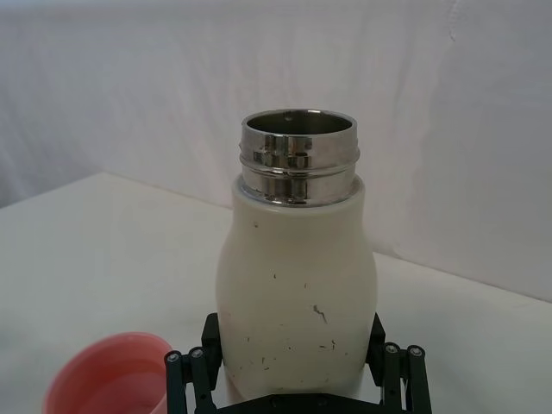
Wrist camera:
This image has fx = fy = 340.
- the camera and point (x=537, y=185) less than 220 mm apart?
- No.
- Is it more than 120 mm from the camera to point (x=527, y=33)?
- Yes.
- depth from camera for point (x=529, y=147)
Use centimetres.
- 30.0 cm.
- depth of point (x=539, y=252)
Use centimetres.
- 33.6 cm.
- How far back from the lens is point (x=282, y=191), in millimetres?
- 111 mm.
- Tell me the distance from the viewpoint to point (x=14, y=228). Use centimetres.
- 51.2 cm.
